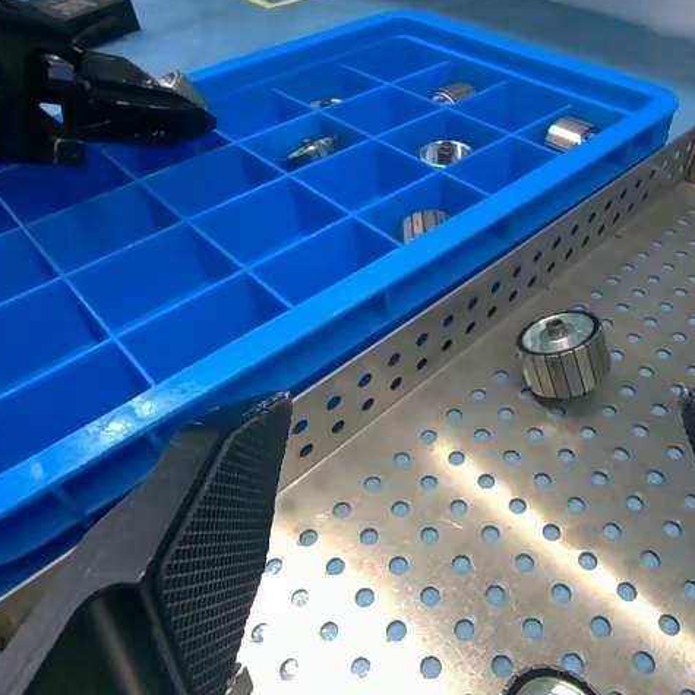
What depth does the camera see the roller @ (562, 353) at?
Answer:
approx. 23.4 cm
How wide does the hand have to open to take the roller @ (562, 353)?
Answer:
approx. 3.6 cm
